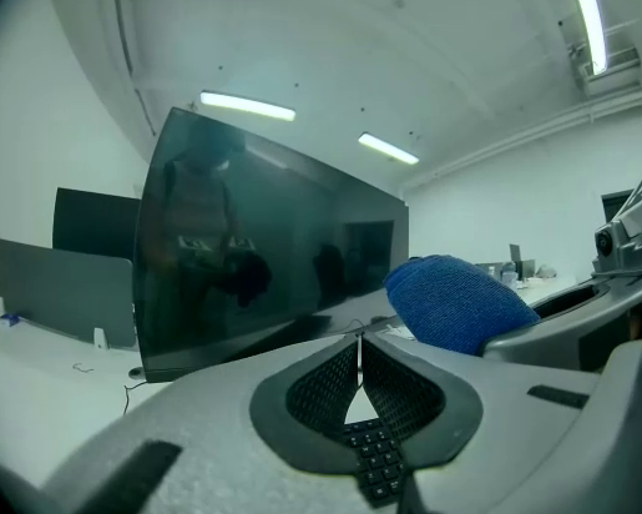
The spot at pixel column 444, row 231 is how far from the cloth at column 458, row 302?
a. 6.55 m
b. 3.79 m
Answer: b
How far is the cloth at column 458, row 302 from me, looking through this camera?
a. 0.10 m
b. 0.03 m
c. 0.07 m
d. 0.05 m
Answer: a
Need depth of the spot at pixel column 429, row 181 from the camera.
a. 3.38 m
b. 1.76 m
Answer: a
Is it the spot at pixel column 426, row 212 or the spot at pixel column 337, row 131 that's farther from the camera?
a. the spot at pixel column 426, row 212
b. the spot at pixel column 337, row 131
Answer: a
